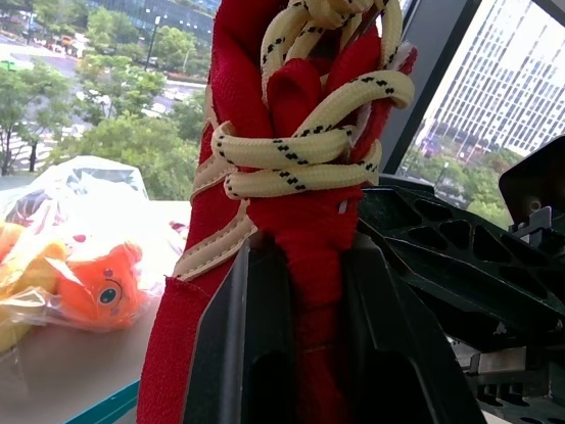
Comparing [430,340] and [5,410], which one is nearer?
[430,340]

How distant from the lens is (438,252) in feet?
0.31

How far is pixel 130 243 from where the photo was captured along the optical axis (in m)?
0.37

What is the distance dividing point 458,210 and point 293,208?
2.36 inches

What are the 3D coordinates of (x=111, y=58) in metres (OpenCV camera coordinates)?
(-0.303, -0.273, 0.706)

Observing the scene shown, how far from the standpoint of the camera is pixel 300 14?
0.287ft

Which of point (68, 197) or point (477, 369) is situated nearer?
point (477, 369)

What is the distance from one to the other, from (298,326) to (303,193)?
25 millimetres

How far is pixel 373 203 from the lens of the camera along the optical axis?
0.10 meters

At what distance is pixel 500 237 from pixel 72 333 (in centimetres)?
32.6

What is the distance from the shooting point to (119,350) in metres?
0.33

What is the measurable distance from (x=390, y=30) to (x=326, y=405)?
0.07 m

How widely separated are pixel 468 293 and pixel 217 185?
2.66 inches

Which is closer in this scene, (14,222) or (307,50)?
(307,50)

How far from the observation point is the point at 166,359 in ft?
0.32

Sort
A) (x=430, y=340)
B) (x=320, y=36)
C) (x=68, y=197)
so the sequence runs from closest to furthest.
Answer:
(x=430, y=340) → (x=320, y=36) → (x=68, y=197)

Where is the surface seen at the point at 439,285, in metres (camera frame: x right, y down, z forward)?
(0.036, 0.017, 0.093)

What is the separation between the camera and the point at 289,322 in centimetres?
6.2

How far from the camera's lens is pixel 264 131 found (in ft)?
0.28

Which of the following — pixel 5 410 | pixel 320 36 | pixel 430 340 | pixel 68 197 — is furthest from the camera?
pixel 68 197

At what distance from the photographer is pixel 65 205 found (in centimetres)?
38.0

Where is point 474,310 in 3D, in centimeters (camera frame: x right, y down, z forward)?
(4.6, 2.4, 9.8)

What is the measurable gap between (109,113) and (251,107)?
721 millimetres
